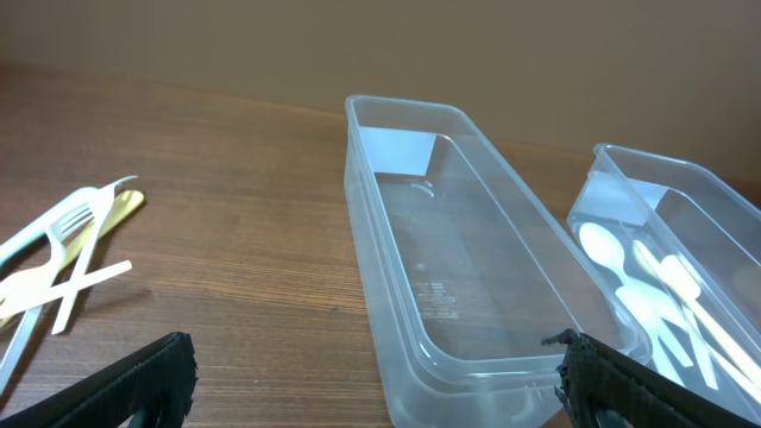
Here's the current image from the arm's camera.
Prompt: the white plastic utensil at column 101, row 201 less than 0.72 m from the end effector fingertips
Reply YES or NO.
Response: YES

